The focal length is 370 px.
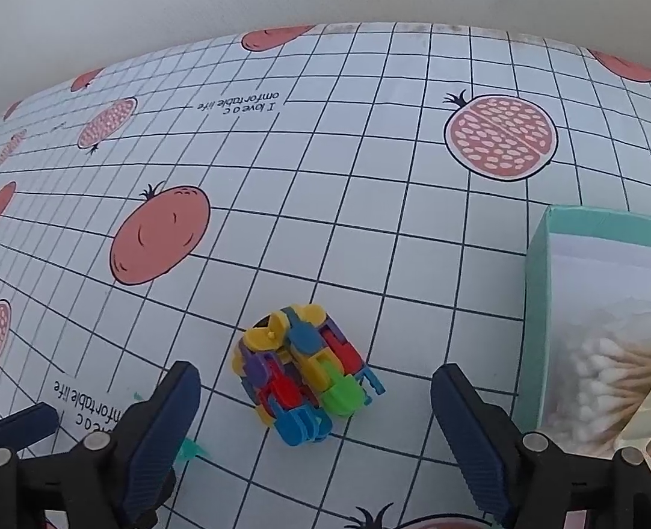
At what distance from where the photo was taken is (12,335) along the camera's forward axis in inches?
7.54

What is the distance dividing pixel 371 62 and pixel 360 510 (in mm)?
255

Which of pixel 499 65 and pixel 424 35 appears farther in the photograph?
pixel 424 35

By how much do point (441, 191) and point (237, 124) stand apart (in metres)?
0.138

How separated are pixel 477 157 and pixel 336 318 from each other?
0.107m

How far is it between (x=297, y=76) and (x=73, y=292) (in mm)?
209

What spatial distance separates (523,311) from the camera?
5.19 inches

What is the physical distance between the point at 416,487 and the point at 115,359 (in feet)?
0.501

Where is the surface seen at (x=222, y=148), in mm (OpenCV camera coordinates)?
(-63, -72, 217)

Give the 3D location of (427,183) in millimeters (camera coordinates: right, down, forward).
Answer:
(49, -38, 170)

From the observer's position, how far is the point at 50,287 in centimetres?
20.1

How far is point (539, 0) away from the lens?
0.758 feet

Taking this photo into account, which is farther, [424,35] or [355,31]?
[355,31]

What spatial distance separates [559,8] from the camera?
0.747ft

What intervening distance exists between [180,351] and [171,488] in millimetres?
64

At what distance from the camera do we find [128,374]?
0.158 metres

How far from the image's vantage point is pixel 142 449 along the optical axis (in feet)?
0.227

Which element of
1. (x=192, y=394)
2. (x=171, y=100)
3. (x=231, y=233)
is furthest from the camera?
(x=171, y=100)

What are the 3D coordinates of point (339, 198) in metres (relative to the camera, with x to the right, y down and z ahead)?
(0.007, -0.032, 0.177)

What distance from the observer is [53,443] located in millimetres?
147

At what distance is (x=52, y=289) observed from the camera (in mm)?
200

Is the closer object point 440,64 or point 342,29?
point 440,64

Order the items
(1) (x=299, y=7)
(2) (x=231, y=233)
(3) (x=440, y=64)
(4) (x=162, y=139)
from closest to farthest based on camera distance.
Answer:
(2) (x=231, y=233), (3) (x=440, y=64), (4) (x=162, y=139), (1) (x=299, y=7)
